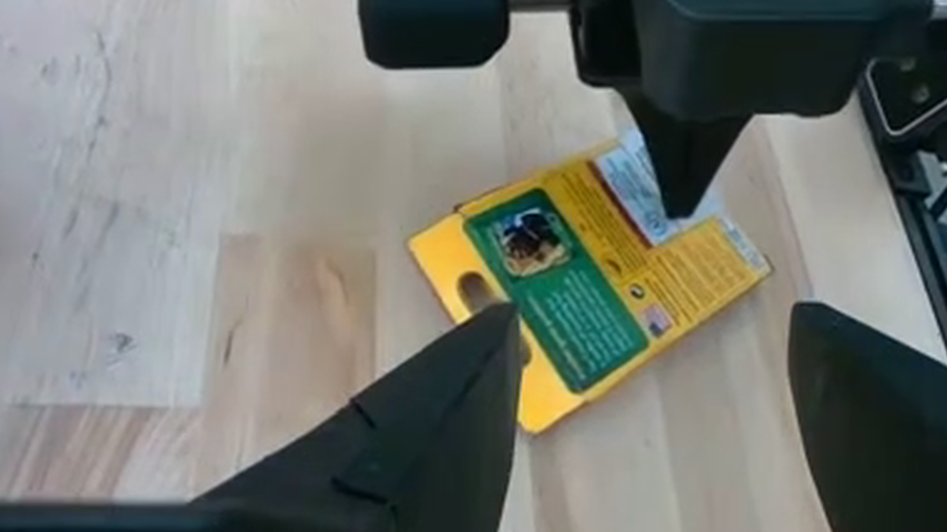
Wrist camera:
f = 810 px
Along the direction of approach, how far does the yellow printed box at (617, 274) lie ahead of the tips? A rough figure will do. Spell it out.
=> fourteen centimetres
Is my end effector aligned on the yellow printed box at (617, 274) inside 4 centimetres?
=> no
